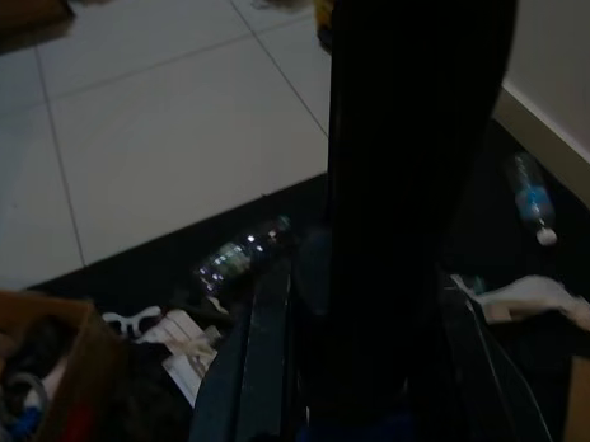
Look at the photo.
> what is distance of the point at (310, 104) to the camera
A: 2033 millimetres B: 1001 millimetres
B
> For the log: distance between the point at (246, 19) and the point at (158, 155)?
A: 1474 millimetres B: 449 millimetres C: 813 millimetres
B
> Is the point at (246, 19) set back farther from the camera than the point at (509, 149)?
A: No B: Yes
B
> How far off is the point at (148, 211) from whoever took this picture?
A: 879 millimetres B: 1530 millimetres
A
